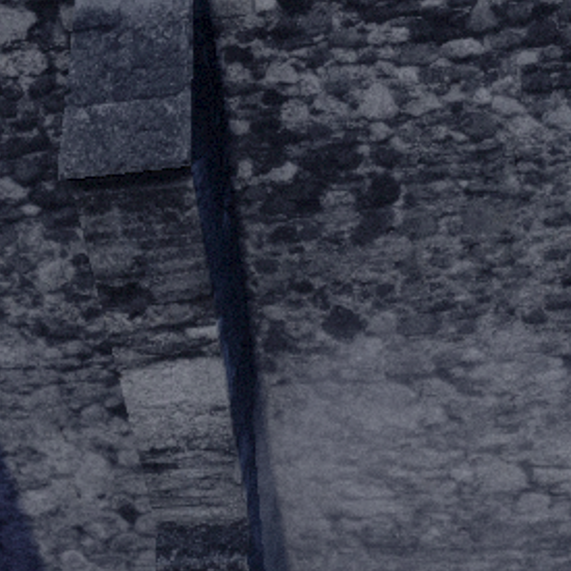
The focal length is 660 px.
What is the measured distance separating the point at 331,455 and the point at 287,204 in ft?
6.86

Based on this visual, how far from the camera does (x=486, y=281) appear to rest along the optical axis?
15.2 feet

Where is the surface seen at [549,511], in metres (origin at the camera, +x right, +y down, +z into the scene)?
(2.15, 1.85, 5.34)

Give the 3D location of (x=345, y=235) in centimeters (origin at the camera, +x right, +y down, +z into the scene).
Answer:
(41, -34, 458)

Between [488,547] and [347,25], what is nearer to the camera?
[347,25]

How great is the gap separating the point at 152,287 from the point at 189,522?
1644 mm

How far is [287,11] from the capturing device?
407cm

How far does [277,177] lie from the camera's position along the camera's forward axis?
4.46 meters

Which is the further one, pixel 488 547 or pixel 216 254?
pixel 488 547

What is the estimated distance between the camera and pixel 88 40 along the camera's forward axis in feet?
12.0

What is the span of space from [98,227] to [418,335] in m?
2.44

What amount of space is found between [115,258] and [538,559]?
439 centimetres

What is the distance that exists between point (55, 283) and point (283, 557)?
297 centimetres

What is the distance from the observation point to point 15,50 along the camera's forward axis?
4.27 m

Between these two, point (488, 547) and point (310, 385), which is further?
point (488, 547)

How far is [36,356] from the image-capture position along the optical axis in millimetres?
5120

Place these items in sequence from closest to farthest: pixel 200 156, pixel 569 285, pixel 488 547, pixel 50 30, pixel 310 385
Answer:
pixel 200 156, pixel 50 30, pixel 569 285, pixel 310 385, pixel 488 547

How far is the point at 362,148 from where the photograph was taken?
4.34m

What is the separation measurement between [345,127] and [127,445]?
10.0 ft

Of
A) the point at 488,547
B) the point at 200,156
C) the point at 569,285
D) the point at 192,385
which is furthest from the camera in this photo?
the point at 488,547

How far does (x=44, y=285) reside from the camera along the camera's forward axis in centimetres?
488

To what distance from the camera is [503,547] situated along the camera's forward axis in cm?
551

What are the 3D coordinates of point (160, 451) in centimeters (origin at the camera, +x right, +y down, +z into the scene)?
(-76, 102, 405)
